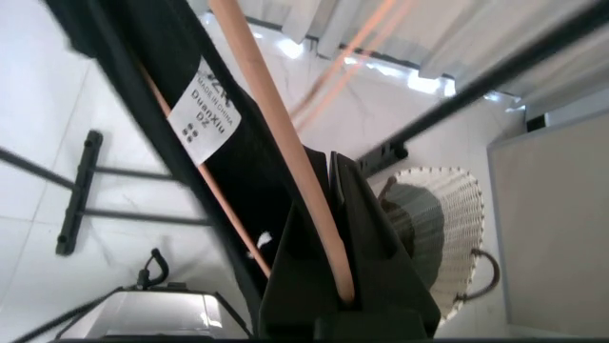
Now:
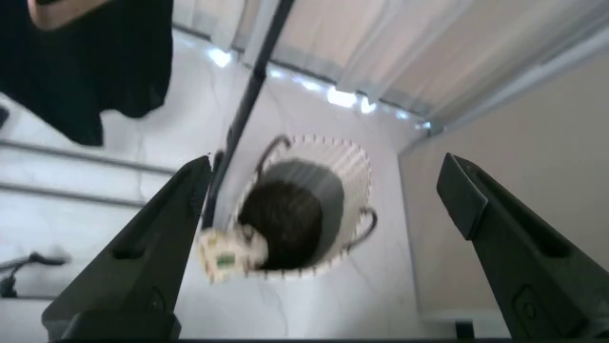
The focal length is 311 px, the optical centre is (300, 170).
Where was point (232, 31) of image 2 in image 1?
[308, 21]
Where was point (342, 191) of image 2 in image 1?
[442, 215]
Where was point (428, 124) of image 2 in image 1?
[524, 106]
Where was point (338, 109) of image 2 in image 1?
[419, 95]
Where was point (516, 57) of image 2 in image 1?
out of view
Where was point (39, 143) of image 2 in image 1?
[131, 166]
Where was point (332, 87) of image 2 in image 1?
[414, 72]
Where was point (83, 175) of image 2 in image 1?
[173, 196]
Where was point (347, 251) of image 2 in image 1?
[464, 303]
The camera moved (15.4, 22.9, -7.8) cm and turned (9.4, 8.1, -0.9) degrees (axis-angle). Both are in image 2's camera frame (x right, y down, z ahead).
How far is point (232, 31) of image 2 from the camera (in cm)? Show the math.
In image 1: (308, 21)
Lens distortion: small
Without the rotation = (308, 21) rotated by (-9.4, -8.1, 0.9) degrees = (266, 79)
Shift in y = 79 − 31 = 48 px
Pixels from centre = 79 − 170 = -91 px
Depth = (focal length × move down − pixels from centre × move ahead) ÷ shift = (311 × 22.9 − (-91) × (-7.8)) ÷ 48 = (7121.9 − 709.8) ÷ 48 = 6412.1 ÷ 48 = 133.6 cm
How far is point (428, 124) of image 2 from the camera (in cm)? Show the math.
In image 1: (524, 106)
Lens distortion: small
Without the rotation = (524, 106) rotated by (-9.4, -8.1, 0.9) degrees = (460, 164)
Shift in y = 164 − 124 = 40 px
Pixels from centre = 164 − 170 = -6 px
Depth = (focal length × move down − pixels from centre × move ahead) ÷ shift = (311 × 22.9 − (-6) × (-7.8)) ÷ 40 = (7121.9 − 46.8) ÷ 40 = 7075.1 ÷ 40 = 176.9 cm
